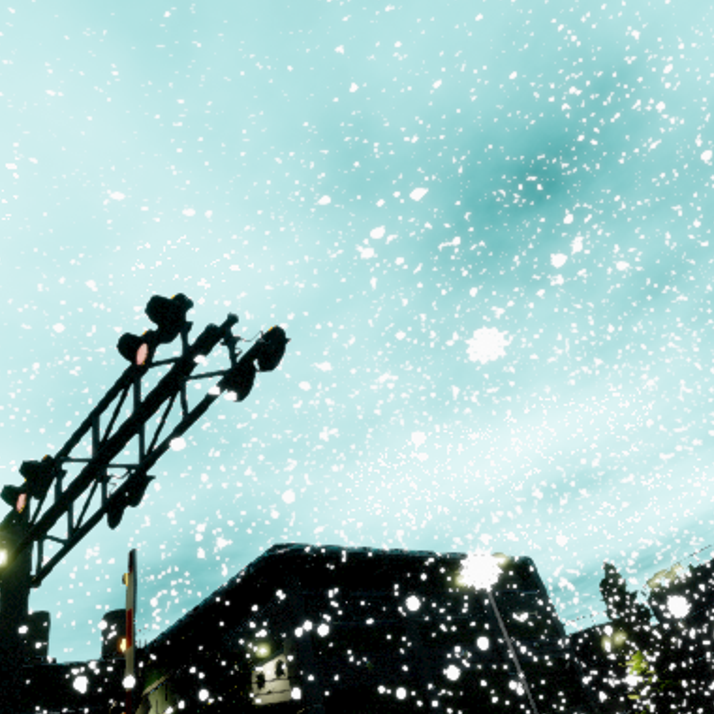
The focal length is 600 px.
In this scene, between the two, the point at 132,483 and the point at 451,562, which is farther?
the point at 451,562

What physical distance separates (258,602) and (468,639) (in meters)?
14.0

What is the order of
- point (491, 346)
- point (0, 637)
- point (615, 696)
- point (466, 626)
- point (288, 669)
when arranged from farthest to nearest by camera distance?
point (615, 696) > point (466, 626) > point (288, 669) > point (0, 637) > point (491, 346)

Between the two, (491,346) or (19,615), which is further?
(19,615)

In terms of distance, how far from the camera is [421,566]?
37.1m

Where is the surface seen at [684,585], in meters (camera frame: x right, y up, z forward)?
(30.26, -21.01, 56.54)

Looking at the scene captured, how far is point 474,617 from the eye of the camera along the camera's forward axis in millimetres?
39944

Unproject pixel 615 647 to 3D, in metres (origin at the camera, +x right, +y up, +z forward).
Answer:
(24.36, -27.26, 58.32)

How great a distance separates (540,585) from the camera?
154 ft

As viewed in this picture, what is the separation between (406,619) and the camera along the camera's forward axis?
117 feet

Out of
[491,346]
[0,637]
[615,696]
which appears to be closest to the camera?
[491,346]

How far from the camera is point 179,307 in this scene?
25.8 feet

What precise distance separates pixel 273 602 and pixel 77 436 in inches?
955

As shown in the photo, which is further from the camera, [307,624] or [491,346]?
[307,624]

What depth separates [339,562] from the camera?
107 feet

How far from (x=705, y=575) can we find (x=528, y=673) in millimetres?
25259

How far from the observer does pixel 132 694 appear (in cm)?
1043

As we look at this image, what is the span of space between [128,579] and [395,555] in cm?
2615

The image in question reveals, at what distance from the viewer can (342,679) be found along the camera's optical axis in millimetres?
30529

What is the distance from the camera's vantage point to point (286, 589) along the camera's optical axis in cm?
3121

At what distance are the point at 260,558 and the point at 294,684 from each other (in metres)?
5.77

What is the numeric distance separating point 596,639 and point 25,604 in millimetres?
65611

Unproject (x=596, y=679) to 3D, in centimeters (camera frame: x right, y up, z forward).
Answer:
(2402, -3216, 6228)
